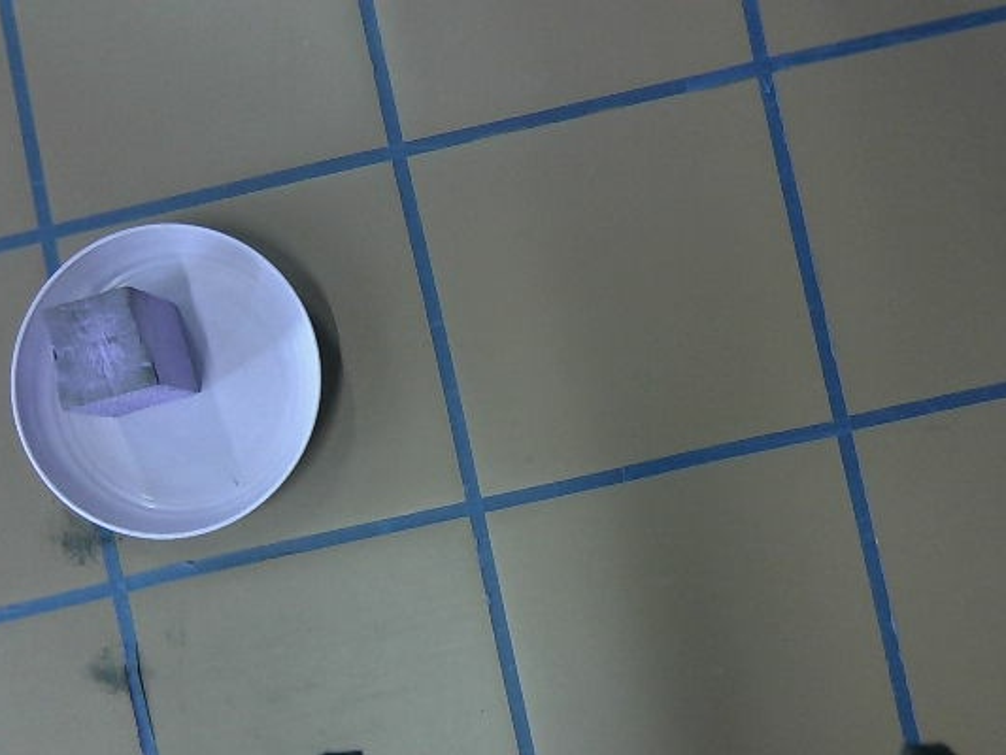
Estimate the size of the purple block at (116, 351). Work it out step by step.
True span ≈ 7.7 cm
Edge pixels: (55, 369), (184, 333)
Apparent span = √((184 − 55)² + (369 − 333)²) = 134 px
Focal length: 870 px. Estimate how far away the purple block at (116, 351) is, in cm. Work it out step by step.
Distance = focal length × true span / apparent span = 870 × 7.7 / 134 = 50.0 cm
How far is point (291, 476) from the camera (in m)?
0.568
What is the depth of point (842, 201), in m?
0.561
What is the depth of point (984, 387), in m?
0.555
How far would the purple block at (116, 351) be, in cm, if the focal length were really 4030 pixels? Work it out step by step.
Distance = focal length × true span / apparent span = 4030 × 7.7 / 134 = 231.6 cm
